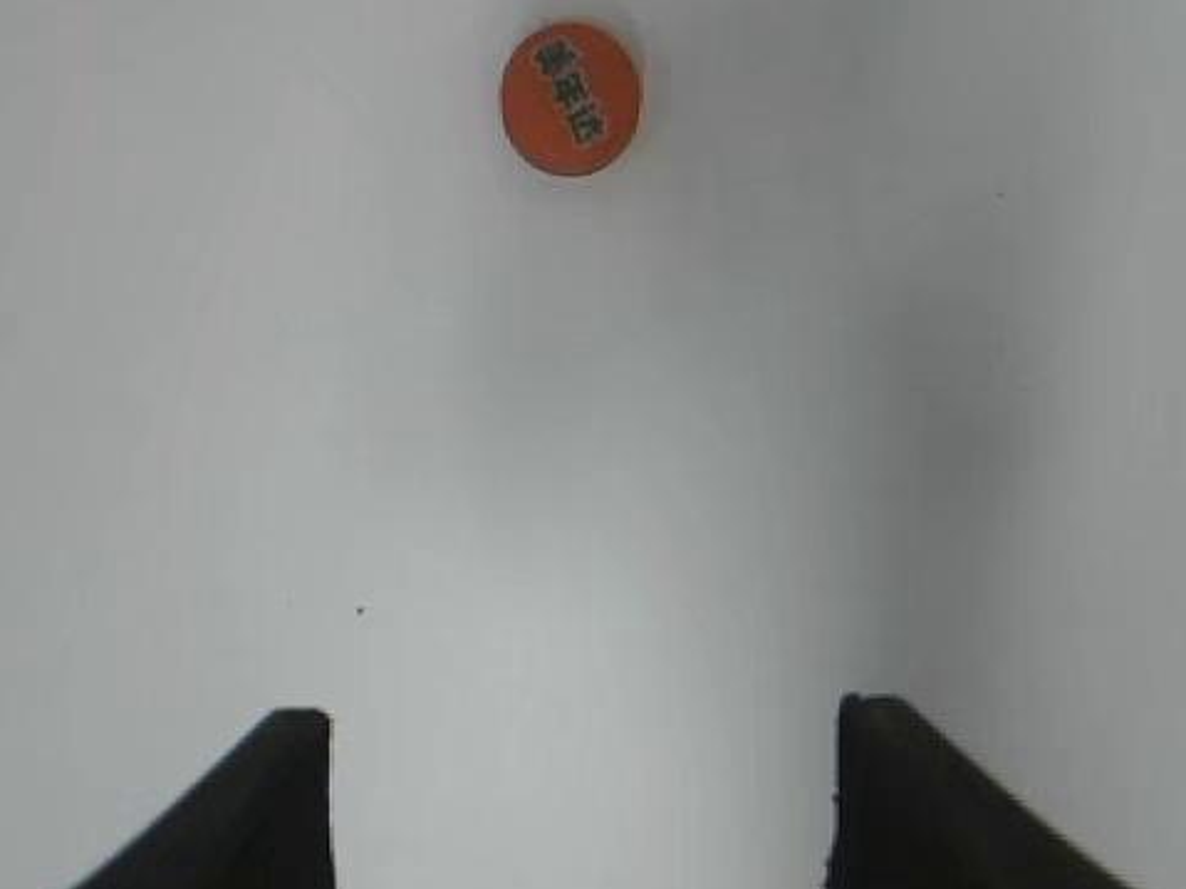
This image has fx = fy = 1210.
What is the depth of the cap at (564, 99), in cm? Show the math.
Real size ~ 2.9 cm
Edge pixels: (501, 99), (642, 99)
Size in pixels = 642 - 501 = 141 px
Depth = focal length * real size / size in pixels = 1210 * 2.9 / 141 = 24.9 cm
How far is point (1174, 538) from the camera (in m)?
0.271
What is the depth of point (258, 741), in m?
0.108
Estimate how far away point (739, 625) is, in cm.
27.6
